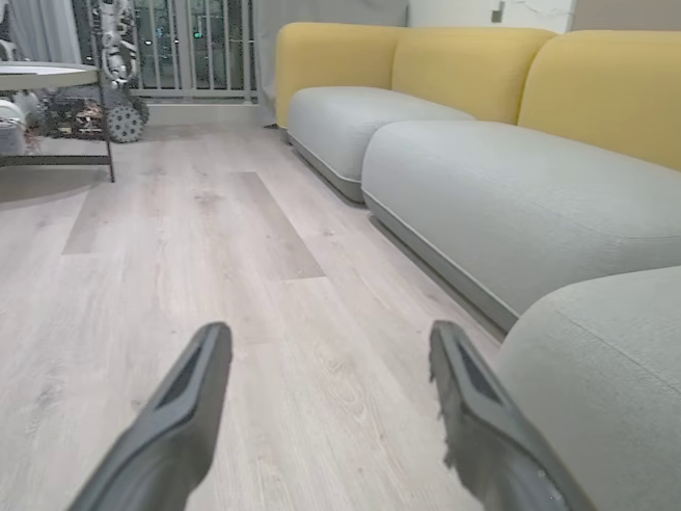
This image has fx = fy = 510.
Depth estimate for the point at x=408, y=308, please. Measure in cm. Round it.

127 cm

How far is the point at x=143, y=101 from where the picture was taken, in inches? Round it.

128 in

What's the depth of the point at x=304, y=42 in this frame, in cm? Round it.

276 cm

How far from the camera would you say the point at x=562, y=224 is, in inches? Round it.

37 in

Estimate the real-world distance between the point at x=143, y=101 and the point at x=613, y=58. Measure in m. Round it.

2.73 m

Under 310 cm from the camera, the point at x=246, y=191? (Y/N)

Y

